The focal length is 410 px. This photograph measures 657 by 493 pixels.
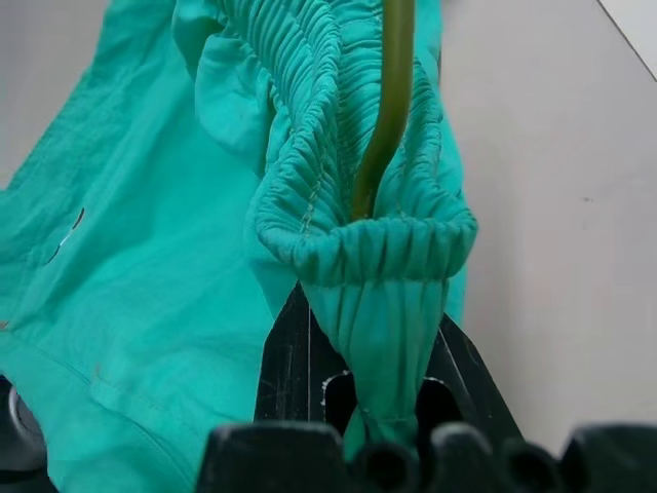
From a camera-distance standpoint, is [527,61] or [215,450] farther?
[527,61]

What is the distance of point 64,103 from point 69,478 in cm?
18.2

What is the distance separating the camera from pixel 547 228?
0.229m

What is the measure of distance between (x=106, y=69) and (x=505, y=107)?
8.79 inches

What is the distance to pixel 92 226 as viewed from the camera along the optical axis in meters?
0.199

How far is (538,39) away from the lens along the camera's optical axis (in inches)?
9.50

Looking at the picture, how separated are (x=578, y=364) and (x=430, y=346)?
0.208 m

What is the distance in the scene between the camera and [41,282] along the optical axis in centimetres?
19.8

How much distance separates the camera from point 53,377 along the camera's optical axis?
182 mm

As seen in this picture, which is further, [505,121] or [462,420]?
[505,121]

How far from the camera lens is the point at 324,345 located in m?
0.063

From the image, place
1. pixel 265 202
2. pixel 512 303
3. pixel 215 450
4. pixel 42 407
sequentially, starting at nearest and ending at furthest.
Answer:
1. pixel 215 450
2. pixel 265 202
3. pixel 42 407
4. pixel 512 303

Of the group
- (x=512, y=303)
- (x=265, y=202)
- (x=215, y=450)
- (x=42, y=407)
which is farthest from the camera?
(x=512, y=303)

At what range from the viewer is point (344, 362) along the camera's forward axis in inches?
2.40

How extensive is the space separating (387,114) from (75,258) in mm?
186

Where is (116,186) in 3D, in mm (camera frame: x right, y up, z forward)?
(-105, 29, 201)

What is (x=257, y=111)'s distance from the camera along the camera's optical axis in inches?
5.58

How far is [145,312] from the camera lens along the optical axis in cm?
18.3

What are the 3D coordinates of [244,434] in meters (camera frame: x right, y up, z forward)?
(-0.010, -0.023, 0.049)

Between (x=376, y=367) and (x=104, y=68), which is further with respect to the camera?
(x=104, y=68)

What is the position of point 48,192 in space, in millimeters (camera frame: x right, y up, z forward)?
(-143, 27, 207)

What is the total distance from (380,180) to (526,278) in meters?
0.182

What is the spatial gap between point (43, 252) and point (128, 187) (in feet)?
0.183
